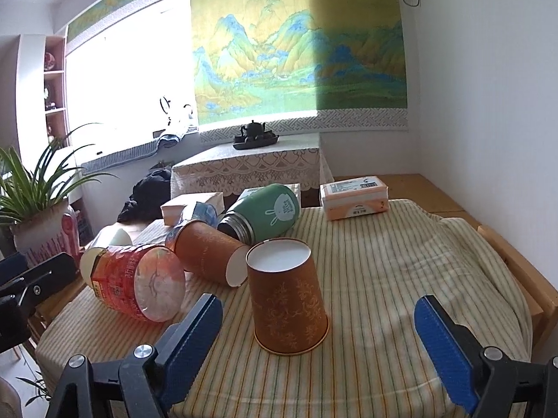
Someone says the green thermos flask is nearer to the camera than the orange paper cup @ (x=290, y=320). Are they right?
no
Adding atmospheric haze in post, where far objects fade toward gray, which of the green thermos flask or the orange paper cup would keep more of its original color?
the orange paper cup
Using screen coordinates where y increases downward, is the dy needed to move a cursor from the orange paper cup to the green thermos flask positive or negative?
negative
